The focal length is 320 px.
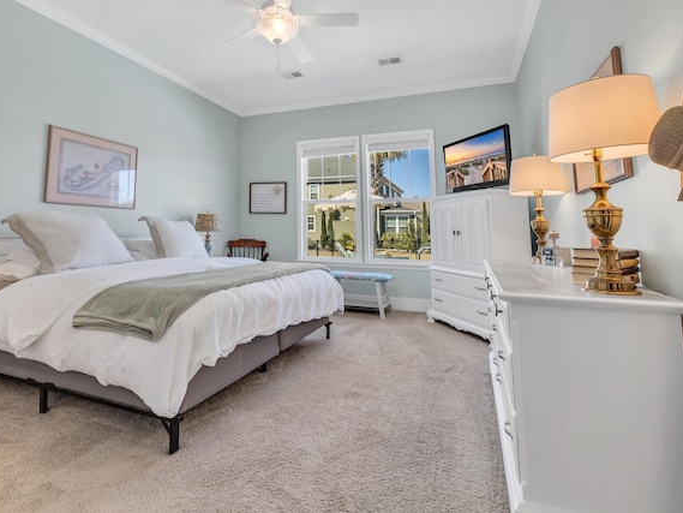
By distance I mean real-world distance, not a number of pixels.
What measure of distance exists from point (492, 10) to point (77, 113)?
390cm

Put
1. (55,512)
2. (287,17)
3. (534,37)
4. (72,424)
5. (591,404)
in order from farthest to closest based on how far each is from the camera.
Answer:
(534,37) → (287,17) → (72,424) → (55,512) → (591,404)

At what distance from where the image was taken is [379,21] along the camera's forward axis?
117 inches

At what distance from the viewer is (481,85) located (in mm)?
4023

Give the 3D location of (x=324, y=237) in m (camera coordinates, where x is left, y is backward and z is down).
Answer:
(0.26, -4.92, -0.30)

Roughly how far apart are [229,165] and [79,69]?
2.10 meters

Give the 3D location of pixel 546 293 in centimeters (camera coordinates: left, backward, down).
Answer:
(-66, -104, 12)

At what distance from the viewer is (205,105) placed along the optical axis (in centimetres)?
447

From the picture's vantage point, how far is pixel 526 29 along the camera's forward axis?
3.03 m

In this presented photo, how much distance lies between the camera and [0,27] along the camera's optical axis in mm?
2478

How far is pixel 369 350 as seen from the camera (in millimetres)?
2848

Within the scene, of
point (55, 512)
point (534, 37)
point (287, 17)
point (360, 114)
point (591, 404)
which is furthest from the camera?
point (360, 114)

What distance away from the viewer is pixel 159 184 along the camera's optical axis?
12.4ft

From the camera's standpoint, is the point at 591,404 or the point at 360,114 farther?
the point at 360,114

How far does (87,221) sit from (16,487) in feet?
6.19

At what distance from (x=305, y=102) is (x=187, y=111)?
1.64 m

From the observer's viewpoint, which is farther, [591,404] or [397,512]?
[397,512]

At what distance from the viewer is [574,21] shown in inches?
76.3

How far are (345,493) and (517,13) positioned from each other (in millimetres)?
3843

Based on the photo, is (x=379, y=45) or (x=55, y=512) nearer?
(x=55, y=512)

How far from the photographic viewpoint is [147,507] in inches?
46.4

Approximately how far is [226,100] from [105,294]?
156 inches

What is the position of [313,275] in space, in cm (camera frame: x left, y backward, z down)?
(25, -282, 17)
